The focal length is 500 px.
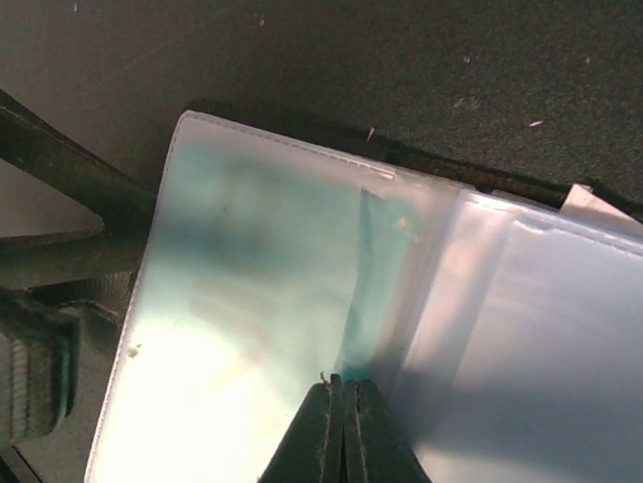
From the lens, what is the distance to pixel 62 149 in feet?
0.346

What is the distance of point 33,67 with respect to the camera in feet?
0.539

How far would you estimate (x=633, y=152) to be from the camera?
7.6cm

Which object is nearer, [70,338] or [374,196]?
[70,338]

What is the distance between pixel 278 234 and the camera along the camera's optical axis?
9.7 centimetres

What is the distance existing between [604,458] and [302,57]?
0.305ft

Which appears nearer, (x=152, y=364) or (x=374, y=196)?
(x=374, y=196)

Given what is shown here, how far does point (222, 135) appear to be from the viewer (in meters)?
0.105

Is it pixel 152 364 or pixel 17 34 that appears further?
pixel 17 34

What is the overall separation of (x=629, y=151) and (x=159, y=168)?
106mm

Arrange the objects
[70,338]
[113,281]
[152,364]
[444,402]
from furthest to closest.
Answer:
[113,281] > [152,364] > [444,402] > [70,338]

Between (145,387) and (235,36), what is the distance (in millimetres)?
85

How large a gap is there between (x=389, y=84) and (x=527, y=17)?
27 millimetres

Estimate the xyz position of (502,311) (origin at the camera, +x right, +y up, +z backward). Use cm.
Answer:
(2.9, -1.1, -7.8)

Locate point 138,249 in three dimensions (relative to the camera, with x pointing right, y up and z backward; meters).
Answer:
(-0.043, -0.002, -0.115)

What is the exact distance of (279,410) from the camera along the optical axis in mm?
98

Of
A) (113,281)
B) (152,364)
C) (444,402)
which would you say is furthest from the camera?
(113,281)

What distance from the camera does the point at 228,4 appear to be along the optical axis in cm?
12.1

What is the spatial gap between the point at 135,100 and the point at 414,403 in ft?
0.355

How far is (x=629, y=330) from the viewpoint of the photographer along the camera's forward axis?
69mm

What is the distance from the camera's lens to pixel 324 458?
66mm

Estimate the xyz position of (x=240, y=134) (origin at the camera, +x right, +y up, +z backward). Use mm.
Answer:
(-17, 22, -103)

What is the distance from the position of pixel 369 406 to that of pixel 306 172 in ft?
0.144
